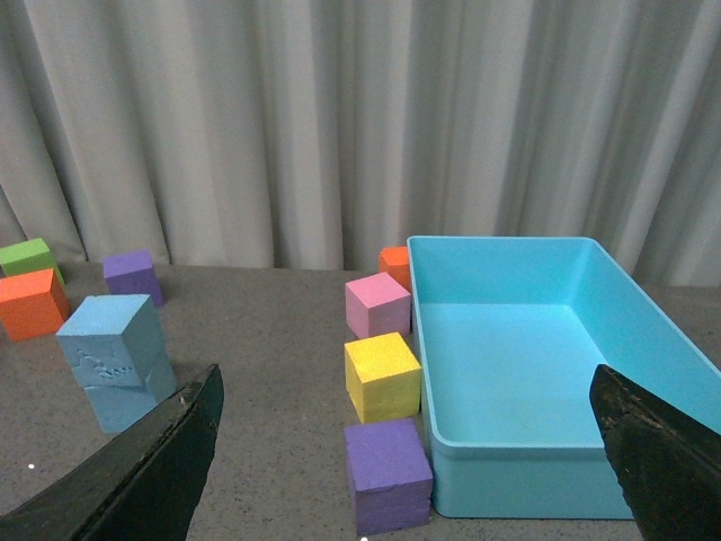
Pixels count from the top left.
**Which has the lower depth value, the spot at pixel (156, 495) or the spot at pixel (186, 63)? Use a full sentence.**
In the comparison between the spot at pixel (156, 495) and the spot at pixel (186, 63), the closer to the camera is the spot at pixel (156, 495).

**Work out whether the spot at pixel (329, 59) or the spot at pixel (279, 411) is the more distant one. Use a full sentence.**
For the spot at pixel (329, 59) versus the spot at pixel (279, 411), the deeper object is the spot at pixel (329, 59).

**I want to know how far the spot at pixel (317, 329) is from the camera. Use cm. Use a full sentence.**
The camera depth at the spot at pixel (317, 329) is 57.4 cm.

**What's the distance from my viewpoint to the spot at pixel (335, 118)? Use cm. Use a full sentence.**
In this image, the depth of the spot at pixel (335, 118) is roughly 61.6 cm.

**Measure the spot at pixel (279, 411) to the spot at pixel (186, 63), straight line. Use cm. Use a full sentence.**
Going straight from the spot at pixel (279, 411) to the spot at pixel (186, 63) covers 44.3 cm.

